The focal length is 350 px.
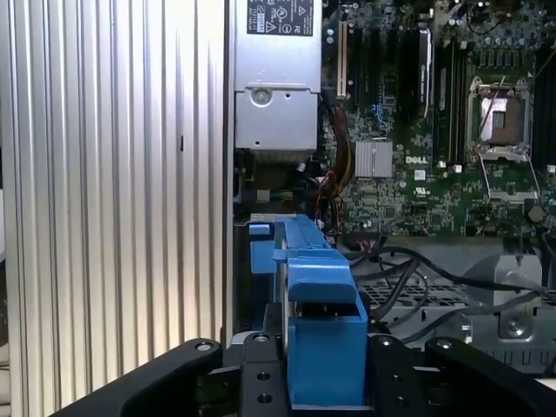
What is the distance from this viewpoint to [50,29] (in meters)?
0.406

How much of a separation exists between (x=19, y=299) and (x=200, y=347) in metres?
0.435

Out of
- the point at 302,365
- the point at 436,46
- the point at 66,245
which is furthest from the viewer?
the point at 66,245

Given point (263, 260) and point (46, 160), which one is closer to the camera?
point (263, 260)

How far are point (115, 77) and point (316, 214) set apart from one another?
294 mm

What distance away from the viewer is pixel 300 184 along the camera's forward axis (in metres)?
0.390

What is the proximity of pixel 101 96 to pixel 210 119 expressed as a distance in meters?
0.134

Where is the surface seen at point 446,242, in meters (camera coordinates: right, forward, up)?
(0.214, 0.432, -0.037)

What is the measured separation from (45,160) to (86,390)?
0.958ft

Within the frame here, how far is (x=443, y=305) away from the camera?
0.346 m

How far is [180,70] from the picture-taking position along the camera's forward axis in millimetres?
420

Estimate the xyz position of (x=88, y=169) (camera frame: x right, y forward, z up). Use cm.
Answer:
(-23.1, 41.7, 5.3)

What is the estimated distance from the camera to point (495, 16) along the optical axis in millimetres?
404

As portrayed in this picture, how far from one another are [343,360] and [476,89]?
421 millimetres

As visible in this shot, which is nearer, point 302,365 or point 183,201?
point 302,365

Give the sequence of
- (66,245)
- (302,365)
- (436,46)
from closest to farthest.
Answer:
1. (302,365)
2. (436,46)
3. (66,245)

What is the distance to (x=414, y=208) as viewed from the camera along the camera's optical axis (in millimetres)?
415

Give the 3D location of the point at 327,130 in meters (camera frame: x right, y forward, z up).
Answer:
(0.058, 0.402, 0.096)

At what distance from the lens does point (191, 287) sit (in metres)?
0.433

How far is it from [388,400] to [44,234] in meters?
0.459

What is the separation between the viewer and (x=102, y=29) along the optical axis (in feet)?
1.341

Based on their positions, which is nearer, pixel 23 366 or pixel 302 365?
pixel 302 365

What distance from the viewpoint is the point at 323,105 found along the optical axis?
1.226 ft
